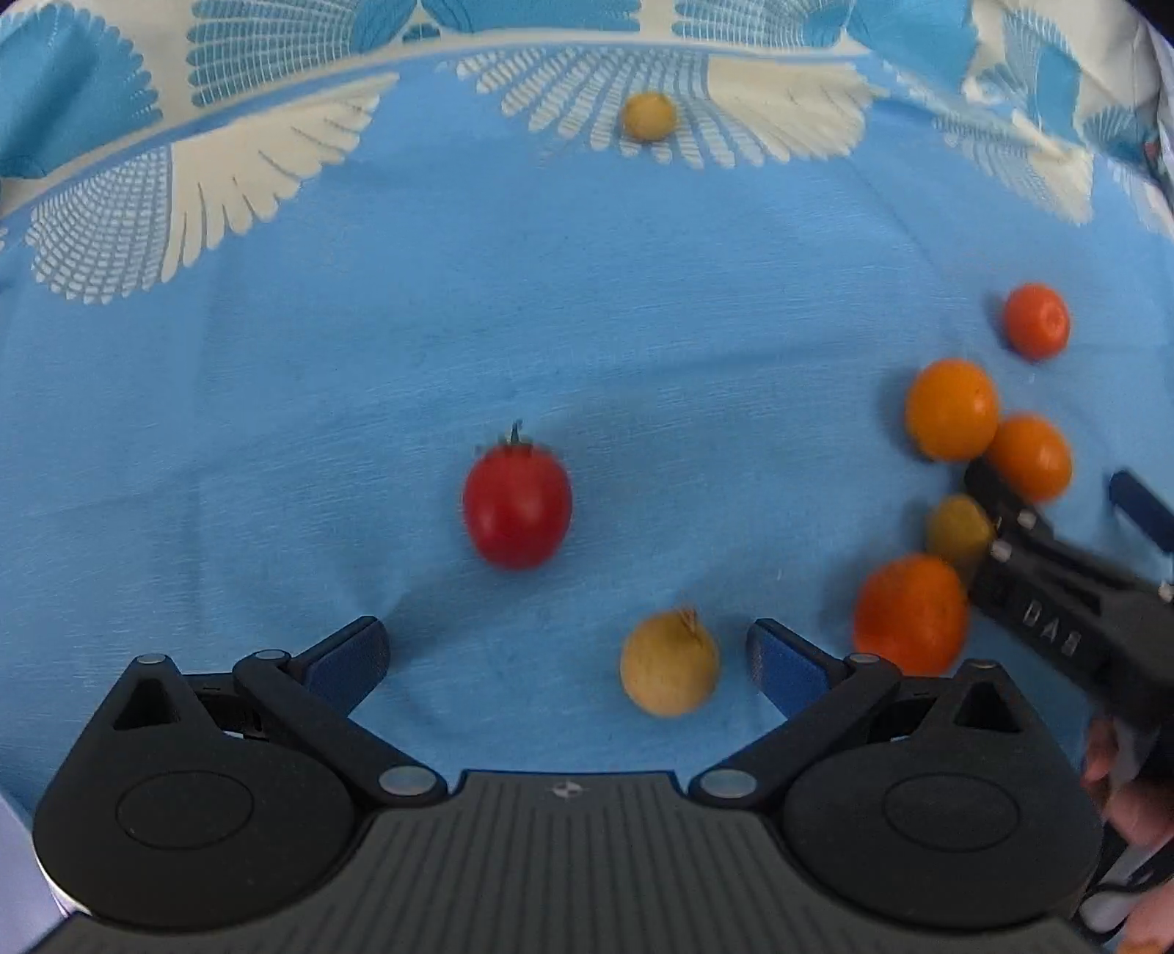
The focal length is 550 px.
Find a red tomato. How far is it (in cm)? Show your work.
Location: (515, 501)
Endpoints: (475, 547), (560, 463)
Apparent size = √((560 - 475)² + (547 - 463)²) = 120 px
Physical size ≈ 3.0 cm
Depth = focal length · physical size / apparent size = 550 · 3.0 / 120 = 13.8 cm
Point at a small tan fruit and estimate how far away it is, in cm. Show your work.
Location: (670, 664)
Endpoints: (626, 693), (712, 638)
Apparent size = √((712 - 626)² + (693 - 638)²) = 102 px
Physical size ≈ 2.4 cm
Depth = focal length · physical size / apparent size = 550 · 2.4 / 102 = 12.9 cm
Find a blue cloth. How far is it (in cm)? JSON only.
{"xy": [279, 303], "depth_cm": 17.3}
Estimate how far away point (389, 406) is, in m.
0.160
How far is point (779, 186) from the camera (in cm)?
20.0
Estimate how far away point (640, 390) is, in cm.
16.4
